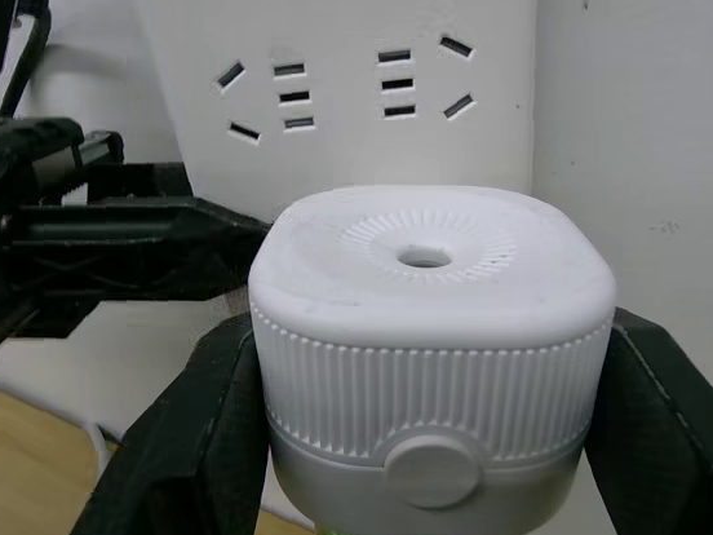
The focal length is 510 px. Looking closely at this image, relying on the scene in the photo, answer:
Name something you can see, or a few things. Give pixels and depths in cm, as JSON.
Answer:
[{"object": "mosquito repellent heater", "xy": [426, 343], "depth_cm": 6.3}]

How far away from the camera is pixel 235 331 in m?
0.08

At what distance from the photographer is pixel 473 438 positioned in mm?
68

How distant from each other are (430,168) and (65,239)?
0.09m

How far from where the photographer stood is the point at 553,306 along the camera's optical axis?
0.07 m

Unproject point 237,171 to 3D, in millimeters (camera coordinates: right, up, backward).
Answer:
(-29, 23, -124)

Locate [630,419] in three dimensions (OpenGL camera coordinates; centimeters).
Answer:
(3.9, -2.1, -7.0)

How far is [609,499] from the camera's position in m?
0.07

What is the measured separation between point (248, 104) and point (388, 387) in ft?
0.26

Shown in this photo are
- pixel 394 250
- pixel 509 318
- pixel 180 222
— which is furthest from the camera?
pixel 180 222

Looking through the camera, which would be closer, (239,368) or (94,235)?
(239,368)

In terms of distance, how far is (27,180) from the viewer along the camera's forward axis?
0.433 ft

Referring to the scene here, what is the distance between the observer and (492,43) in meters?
0.10

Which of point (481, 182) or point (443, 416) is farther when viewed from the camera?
point (481, 182)

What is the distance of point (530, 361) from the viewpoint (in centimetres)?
6.4

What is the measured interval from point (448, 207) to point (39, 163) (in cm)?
11.0

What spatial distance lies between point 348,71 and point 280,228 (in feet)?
0.13

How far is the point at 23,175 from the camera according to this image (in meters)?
0.13
